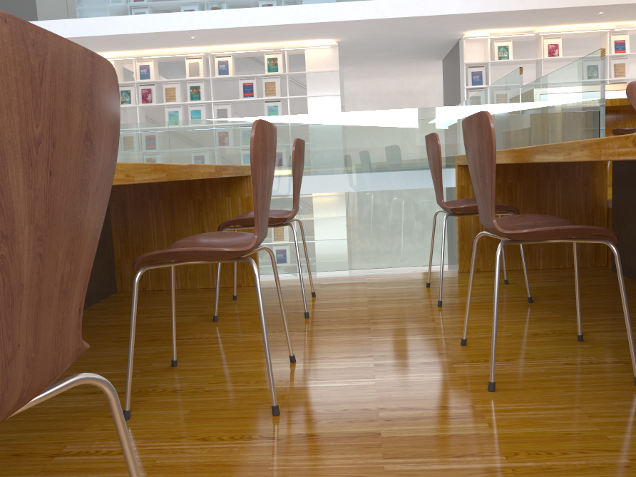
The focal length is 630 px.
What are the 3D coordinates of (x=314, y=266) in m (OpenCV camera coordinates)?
(-0.02, 0.15, 3.32)

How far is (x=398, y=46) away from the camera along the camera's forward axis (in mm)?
9494

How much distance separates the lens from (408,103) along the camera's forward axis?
13.0 meters

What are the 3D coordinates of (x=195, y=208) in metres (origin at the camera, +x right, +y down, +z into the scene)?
(-0.61, -0.15, 3.16)

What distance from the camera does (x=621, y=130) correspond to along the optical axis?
4.23 meters

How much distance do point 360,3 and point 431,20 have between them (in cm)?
94

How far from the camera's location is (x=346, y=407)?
1.51m

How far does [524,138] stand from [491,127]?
1.90 m

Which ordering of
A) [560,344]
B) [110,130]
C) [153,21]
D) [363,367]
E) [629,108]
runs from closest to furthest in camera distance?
[110,130] → [363,367] → [560,344] → [629,108] → [153,21]

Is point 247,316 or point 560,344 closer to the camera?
point 560,344

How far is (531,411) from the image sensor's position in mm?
1426

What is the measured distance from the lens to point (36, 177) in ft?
1.65

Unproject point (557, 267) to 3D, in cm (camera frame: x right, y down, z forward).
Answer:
(124, 15, 325)

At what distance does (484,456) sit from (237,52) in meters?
8.40

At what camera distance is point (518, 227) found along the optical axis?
1836mm

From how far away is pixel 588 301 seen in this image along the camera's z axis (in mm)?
2478

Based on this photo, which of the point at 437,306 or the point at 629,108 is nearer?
the point at 437,306

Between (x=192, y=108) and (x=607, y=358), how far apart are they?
8101mm

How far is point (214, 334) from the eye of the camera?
7.48 ft

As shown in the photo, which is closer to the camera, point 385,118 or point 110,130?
point 110,130

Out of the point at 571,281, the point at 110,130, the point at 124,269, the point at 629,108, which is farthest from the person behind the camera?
the point at 629,108

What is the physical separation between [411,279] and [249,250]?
5.69ft

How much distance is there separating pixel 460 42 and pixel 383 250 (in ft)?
21.5
